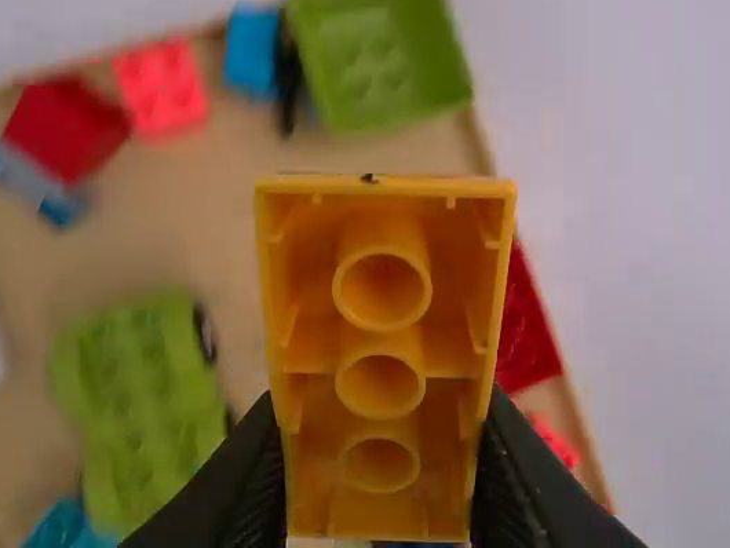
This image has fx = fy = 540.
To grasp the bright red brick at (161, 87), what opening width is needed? About 3.4 centimeters across.
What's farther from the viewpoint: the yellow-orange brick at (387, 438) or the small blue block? The small blue block.
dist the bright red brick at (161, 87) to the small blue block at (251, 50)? Around 4.1 centimeters, point to point.
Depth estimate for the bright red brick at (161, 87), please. It's 22.6 centimeters away.
